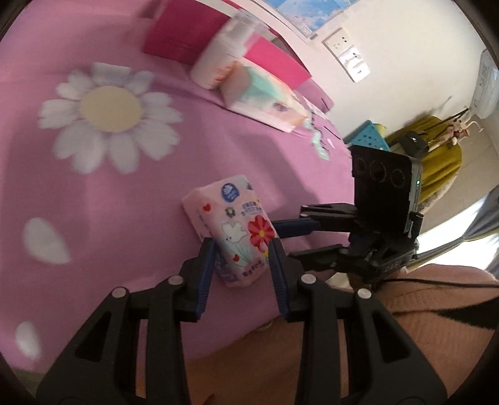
can you tell me if the white bottle is down or up from the small pink tissue pack in the picture?
1: down 2: up
2
Taking the blue basket located at (368, 133) as the fixed target, in which direction, right or left, must the white bottle travel within the frame?
1: right 2: left
1
Going by the photo, to move the small pink tissue pack to where the blue basket located at (368, 133) is, would you go right or left?
1: right 2: left
1
Which way, up or down in the image, would the blue basket located at (368, 133) have to slide to end up at the small pink tissue pack?
1: up 2: down
2
